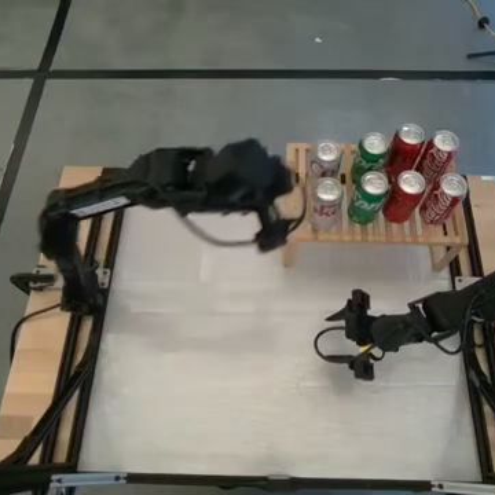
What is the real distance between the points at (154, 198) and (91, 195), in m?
0.111
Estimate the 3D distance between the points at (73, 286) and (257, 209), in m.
0.457
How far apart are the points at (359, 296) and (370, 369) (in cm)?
14.6
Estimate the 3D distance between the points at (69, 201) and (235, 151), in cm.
26.1
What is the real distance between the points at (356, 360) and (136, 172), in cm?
54.5
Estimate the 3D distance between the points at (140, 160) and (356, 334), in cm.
49.4
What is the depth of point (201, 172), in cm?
57.8
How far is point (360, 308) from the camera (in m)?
0.920
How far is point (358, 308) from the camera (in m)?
0.906
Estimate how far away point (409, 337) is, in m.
0.760
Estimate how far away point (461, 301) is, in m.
0.771
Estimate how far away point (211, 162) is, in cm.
57.1
